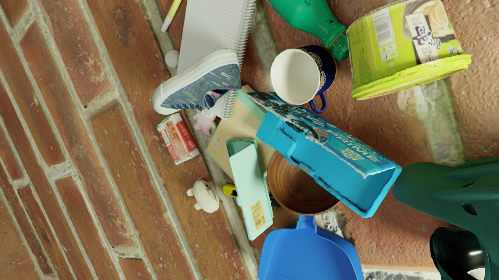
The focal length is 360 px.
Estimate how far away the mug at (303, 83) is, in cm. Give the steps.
Edges: (316, 45), (316, 113)
Actual size ~ 11.1 cm
Size in the image = 113 - 45 = 68 px
Distance from the camera = focal length * actual size / size in the image = 360 * 11.1 / 68 = 58.8 cm
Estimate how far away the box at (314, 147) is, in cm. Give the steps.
Edges: (245, 94), (390, 187)
Actual size ~ 26.3 cm
Size in the image = sqrt((390 - 245)**2 + (187 - 94)**2) = 172 px
Distance from the camera = focal length * actual size / size in the image = 360 * 26.3 / 172 = 55.0 cm
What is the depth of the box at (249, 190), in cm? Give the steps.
Edges: (231, 138), (255, 239)
Actual size ~ 20.4 cm
Size in the image = sqrt((255 - 231)**2 + (239 - 138)**2) = 104 px
Distance from the camera = focal length * actual size / size in the image = 360 * 20.4 / 104 = 70.6 cm
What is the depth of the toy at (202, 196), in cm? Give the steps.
Edges: (195, 181), (212, 212)
Actual size ~ 8.7 cm
Size in the image = sqrt((212 - 195)**2 + (212 - 181)**2) = 35 px
Distance from the camera = focal length * actual size / size in the image = 360 * 8.7 / 35 = 89.5 cm
